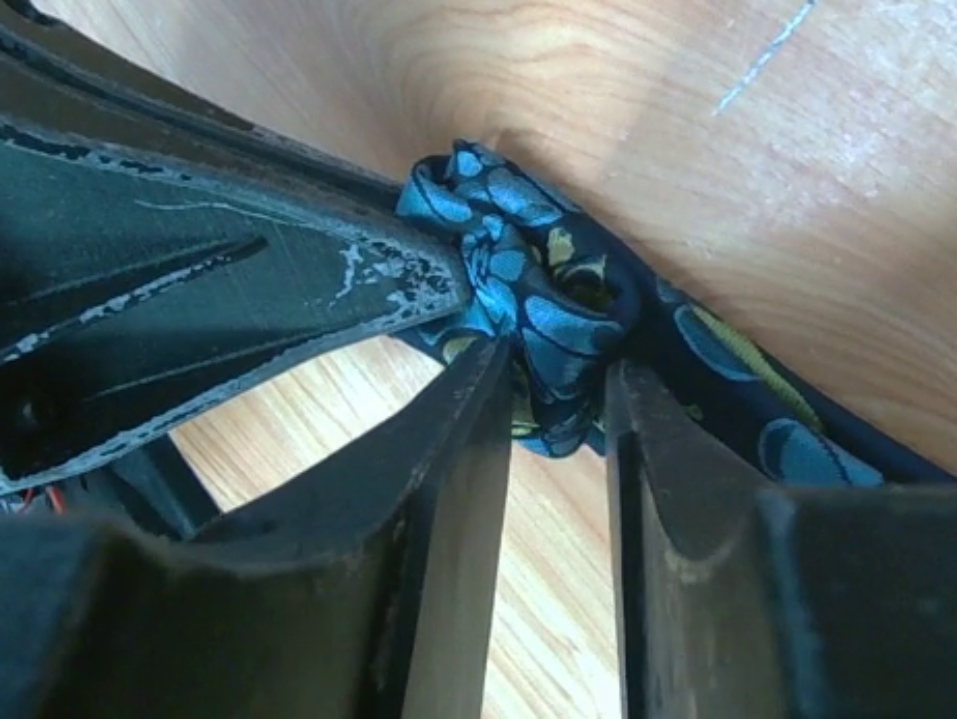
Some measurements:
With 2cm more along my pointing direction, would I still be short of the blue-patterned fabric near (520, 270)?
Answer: No.
